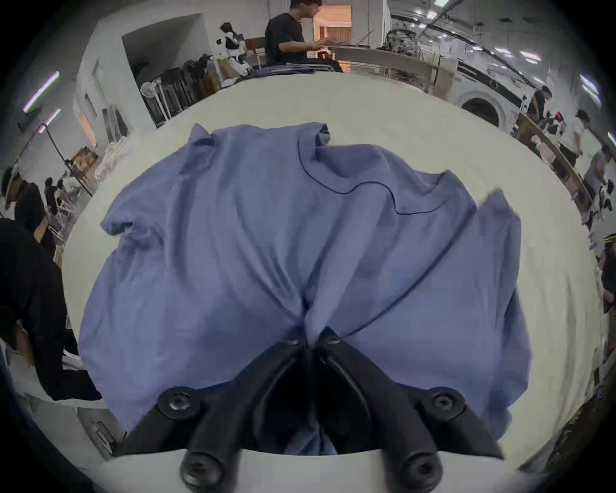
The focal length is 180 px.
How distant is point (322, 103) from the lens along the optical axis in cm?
28.5

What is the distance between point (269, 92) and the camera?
0.352 metres

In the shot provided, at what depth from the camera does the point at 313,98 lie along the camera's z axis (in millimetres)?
304

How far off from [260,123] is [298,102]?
11.3 centimetres

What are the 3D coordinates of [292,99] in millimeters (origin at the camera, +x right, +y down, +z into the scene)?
(-34, -317, 307)

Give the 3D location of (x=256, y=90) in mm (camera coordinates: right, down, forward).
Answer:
(-147, -445, 380)

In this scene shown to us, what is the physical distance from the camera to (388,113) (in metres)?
0.270

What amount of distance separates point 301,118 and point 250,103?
0.173 meters

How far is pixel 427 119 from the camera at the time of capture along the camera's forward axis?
0.912 ft

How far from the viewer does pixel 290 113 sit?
26.1cm

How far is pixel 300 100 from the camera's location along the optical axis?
29.8 centimetres

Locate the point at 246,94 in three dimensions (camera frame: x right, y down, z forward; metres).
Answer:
(-0.167, -0.417, 0.366)

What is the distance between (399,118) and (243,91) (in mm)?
441

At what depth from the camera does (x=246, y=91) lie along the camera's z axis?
0.385 metres

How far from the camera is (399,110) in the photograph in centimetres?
28.8

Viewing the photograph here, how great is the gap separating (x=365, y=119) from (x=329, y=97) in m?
0.138
